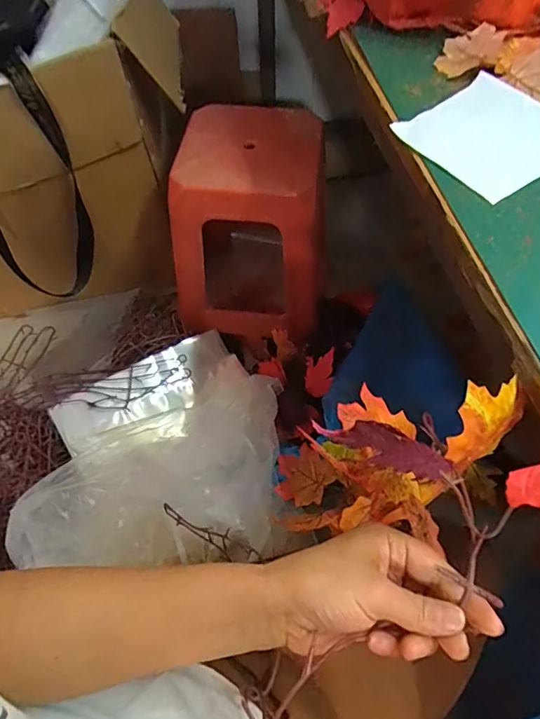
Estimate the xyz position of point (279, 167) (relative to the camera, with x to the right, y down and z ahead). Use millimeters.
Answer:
(19, -391, 966)

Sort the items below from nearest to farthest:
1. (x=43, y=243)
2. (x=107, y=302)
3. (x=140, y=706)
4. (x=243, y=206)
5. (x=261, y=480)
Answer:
(x=140, y=706) < (x=261, y=480) < (x=243, y=206) < (x=43, y=243) < (x=107, y=302)

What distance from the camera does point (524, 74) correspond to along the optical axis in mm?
498

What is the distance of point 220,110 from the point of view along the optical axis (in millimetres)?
949

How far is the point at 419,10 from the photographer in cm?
56.7

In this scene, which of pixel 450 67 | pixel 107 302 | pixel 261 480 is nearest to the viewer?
pixel 450 67

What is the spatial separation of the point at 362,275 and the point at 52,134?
1097 millimetres

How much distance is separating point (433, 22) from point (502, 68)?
13.2 centimetres

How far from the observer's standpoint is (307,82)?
54.03 inches

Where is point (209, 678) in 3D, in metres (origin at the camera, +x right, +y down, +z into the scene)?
(-0.047, 0.246, 0.367)

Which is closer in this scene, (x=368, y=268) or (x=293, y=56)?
(x=293, y=56)

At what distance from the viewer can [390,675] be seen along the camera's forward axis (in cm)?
38.8

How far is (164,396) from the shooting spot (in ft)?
3.359

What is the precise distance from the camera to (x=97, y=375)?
1.018 m

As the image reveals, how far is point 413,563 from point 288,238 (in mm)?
726

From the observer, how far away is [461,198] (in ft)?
1.415

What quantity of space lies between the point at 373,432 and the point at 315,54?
51.18 inches

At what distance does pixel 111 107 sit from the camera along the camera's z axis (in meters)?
0.927

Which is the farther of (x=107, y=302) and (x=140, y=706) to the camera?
(x=107, y=302)

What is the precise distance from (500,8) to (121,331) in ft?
2.961

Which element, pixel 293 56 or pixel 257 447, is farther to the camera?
pixel 293 56

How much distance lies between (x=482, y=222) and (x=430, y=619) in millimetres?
319

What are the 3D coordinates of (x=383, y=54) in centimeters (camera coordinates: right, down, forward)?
(13.6, -36.6, 56.8)
